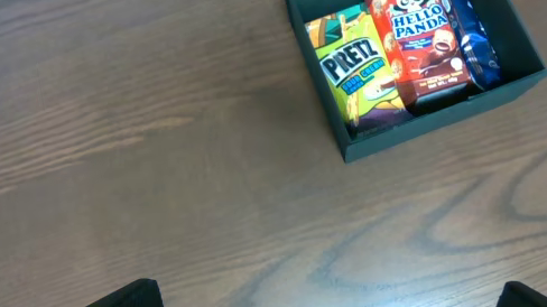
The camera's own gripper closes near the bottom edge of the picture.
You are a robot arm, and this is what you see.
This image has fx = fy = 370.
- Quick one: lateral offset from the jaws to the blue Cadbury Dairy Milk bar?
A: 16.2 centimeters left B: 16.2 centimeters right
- B
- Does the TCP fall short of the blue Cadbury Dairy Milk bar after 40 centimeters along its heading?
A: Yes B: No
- B
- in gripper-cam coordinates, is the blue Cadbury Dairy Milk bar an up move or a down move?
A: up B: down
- A
